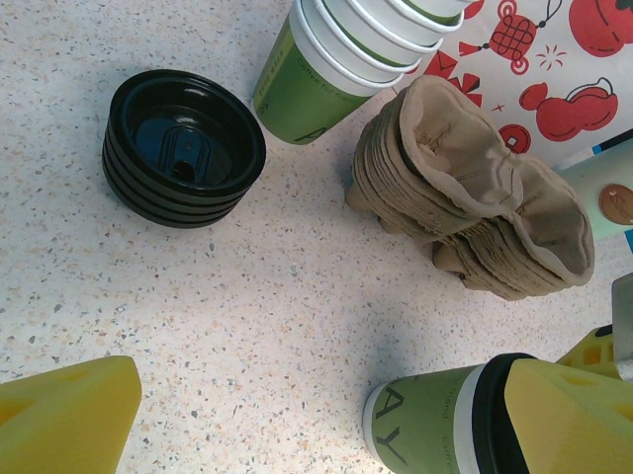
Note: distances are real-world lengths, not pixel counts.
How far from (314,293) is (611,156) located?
0.417 metres

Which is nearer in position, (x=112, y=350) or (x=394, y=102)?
(x=112, y=350)

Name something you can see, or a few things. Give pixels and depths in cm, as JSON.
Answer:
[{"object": "cup", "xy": [425, 425], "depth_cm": 21.9}]

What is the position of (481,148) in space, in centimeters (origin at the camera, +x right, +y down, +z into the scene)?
(13.7, -7.3, 31.8)

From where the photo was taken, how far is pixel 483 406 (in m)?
0.189

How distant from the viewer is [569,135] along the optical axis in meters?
0.349

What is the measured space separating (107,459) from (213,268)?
18.2cm

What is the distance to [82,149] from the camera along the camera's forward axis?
0.242 meters

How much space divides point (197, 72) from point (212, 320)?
197 mm

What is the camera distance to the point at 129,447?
20.4 centimetres

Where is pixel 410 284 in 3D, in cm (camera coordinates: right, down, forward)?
(8.6, 4.4, 35.0)

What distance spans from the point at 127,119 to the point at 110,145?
17mm

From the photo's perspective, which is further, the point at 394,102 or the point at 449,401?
the point at 394,102

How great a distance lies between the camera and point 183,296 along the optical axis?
0.802 feet

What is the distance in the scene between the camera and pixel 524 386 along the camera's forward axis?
0.086m

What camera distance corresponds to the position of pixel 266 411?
0.247m

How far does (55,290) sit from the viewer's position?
210 mm
